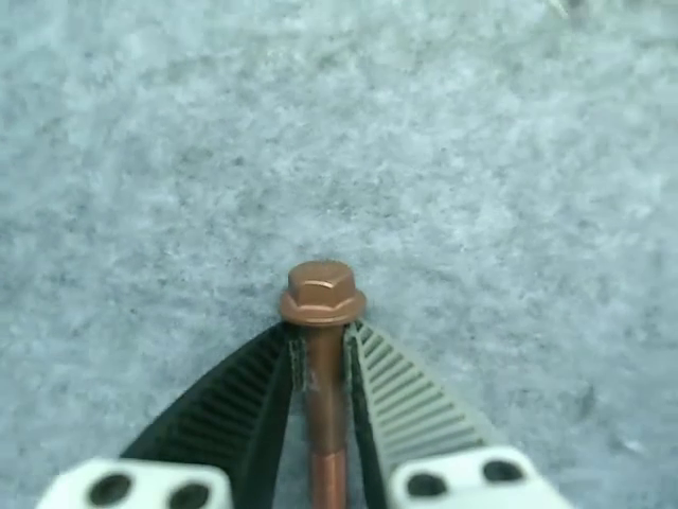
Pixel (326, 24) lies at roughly 10.6 centimetres from the camera.
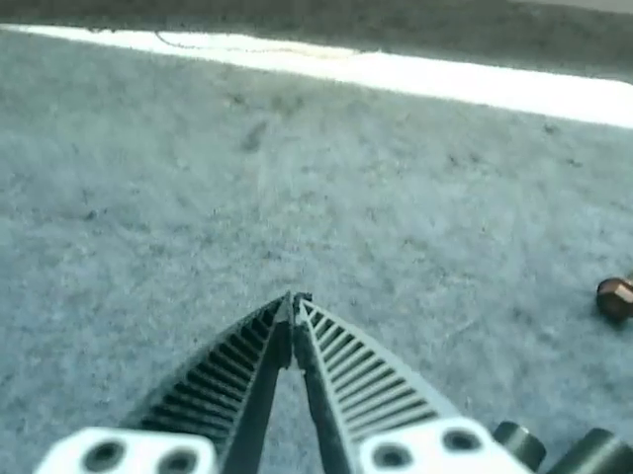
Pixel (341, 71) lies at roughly 31.5 centimetres from the camera.
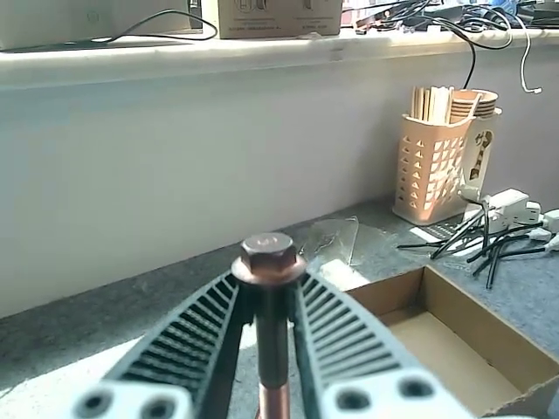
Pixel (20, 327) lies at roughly 42.3 centimetres from the camera.
